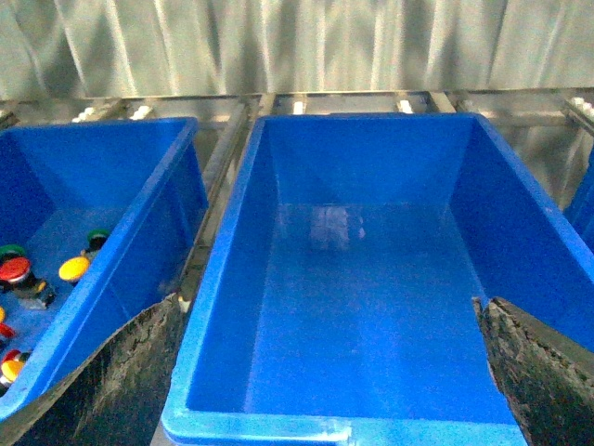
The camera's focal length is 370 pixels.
Given the spot at (379,260) and the spot at (163,312), the farther one from the lens is the spot at (379,260).
Relative to the camera, the spot at (94,297) sits at a depth of 34 centimetres.
The spot at (549,237) sits 39 centimetres from the camera.
From the viewpoint of this photo, the spot at (415,368) is 44 centimetres away.
